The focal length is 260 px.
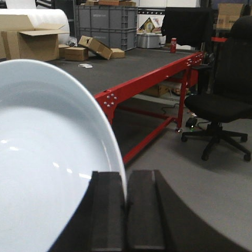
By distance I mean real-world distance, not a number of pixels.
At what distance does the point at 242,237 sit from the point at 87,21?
2.294m

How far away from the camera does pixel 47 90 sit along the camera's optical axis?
0.578 ft

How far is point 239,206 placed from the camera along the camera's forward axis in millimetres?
1678

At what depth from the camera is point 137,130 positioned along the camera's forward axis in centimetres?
267.3

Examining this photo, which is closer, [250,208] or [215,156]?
[250,208]

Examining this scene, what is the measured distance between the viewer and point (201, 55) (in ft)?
8.632

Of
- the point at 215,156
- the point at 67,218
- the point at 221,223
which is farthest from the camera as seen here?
the point at 215,156

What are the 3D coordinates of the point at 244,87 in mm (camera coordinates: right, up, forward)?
(984, 316, 2162)

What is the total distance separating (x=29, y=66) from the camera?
0.172 meters

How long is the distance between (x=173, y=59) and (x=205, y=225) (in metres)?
2.328

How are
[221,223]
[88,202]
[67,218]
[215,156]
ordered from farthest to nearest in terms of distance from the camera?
1. [215,156]
2. [221,223]
3. [67,218]
4. [88,202]

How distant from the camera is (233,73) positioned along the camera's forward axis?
7.305 ft

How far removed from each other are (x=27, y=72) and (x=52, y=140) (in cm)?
4.9

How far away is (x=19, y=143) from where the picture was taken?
0.594 ft

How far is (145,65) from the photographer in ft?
6.779

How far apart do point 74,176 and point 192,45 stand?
8.830ft

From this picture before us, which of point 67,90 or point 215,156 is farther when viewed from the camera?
point 215,156

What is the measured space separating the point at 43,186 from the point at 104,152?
0.152 feet

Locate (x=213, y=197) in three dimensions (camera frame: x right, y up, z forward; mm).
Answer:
(581, -471, 1757)

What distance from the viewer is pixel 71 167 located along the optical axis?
0.553 feet

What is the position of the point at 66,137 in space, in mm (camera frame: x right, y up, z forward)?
(-39, -8, 174)

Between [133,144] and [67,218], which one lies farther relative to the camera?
[133,144]

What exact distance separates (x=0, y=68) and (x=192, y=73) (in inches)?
100.15
